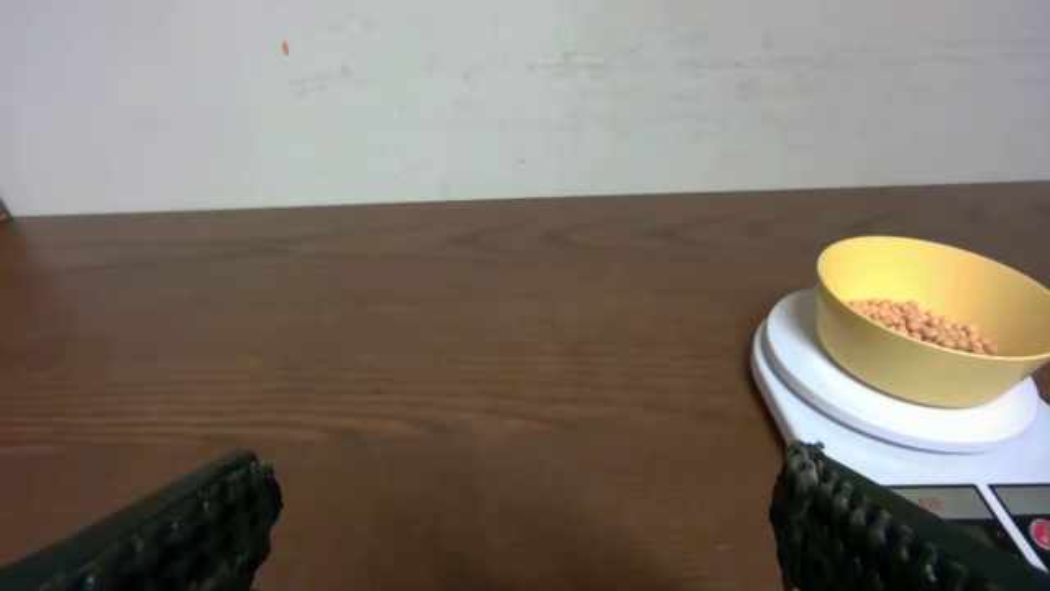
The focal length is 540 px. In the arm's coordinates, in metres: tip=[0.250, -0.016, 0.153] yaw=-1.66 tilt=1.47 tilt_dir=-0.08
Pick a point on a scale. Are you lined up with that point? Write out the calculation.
Scale: at (960, 458)
Where the gripper would land if lowered vertically: below the image
Gap right in the image: about 0.215 m
Gap up in the image: about 0.121 m
Image right, in the arm's axes = (cos(yaw), sin(yaw)) = (cos(-1.66), sin(-1.66)) = (-0.089, -0.996)
Image up, in the arm's axes = (-sin(yaw), cos(yaw)) = (0.996, -0.089)
Move = gap right * image right + gap up * image up = 0.215 * (-0.089, -0.996) + 0.121 * (0.996, -0.089) = (0.101, -0.225) m
New position = tip + move = (0.250, -0.016) + (0.101, -0.225) = (0.351, -0.241) m
Distance to move = sqrt(0.101^2 + (-0.225)^2) = 0.247 m
Lined up (within 0.02 m)? 0.247 >= 0.02, so no
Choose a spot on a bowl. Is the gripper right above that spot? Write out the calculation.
Bowl: at (903, 270)
Where the gripper would land if lowered vertically: below the image
Gap right in the image: about 0.236 m
Gap up in the image: about 0.234 m
Image right, in the arm's axes = (cos(yaw), sin(yaw)) = (cos(-1.66), sin(-1.66)) = (-0.089, -0.996)
Image up, in the arm's axes = (-sin(yaw), cos(yaw)) = (0.996, -0.089)
Move = gap right * image right + gap up * image up = 0.236 * (-0.089, -0.996) + 0.234 * (0.996, -0.089) = (0.212, -0.256) m
New position = tip + move = (0.250, -0.016) + (0.212, -0.256) = (0.462, -0.272) m
Distance to move = sqrt(0.212^2 + (-0.256)^2) = 0.332 m
Lined up (within 0.02 m)? 0.332 >= 0.02, so no
